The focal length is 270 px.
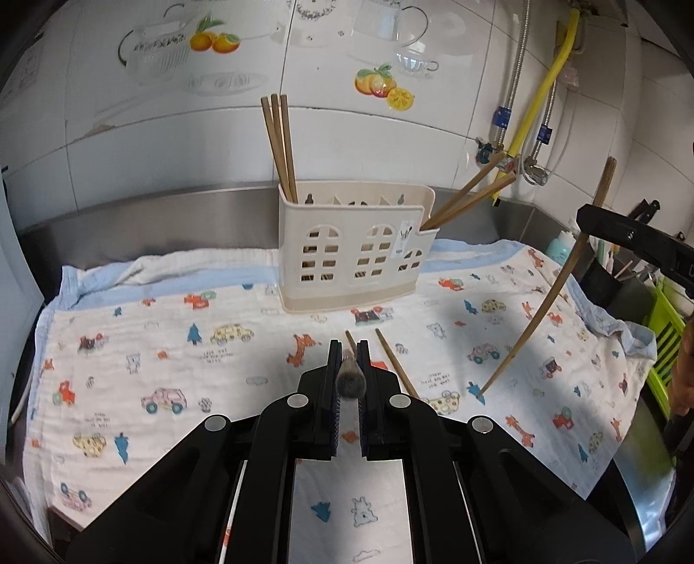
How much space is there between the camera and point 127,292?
28.0 centimetres

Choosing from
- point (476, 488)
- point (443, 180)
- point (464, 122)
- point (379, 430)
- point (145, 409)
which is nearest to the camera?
point (476, 488)

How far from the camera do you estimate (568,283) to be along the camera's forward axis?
45.5 centimetres

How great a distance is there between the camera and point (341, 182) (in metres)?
0.294

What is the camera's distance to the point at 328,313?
328 millimetres

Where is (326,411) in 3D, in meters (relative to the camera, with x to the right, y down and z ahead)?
(-0.007, 0.041, 0.077)

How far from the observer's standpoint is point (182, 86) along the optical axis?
21.5 centimetres

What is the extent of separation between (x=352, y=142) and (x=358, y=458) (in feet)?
1.289

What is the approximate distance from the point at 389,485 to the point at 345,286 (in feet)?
0.728

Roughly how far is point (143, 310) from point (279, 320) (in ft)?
0.614

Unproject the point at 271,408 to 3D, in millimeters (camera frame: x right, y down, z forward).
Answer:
(-24, 40, 74)

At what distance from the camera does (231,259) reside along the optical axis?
0.349 meters

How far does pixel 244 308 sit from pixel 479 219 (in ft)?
1.595

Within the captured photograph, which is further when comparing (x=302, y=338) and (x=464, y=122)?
(x=464, y=122)

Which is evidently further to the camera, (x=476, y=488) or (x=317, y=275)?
(x=317, y=275)

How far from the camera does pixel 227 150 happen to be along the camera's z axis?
0.984 feet

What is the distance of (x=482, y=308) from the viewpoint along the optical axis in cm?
38.1

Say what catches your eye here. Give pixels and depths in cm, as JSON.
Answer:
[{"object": "cream utensil caddy", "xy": [351, 256], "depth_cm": 28.8}, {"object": "single wooden chopstick", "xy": [349, 373], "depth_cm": 9.1}]
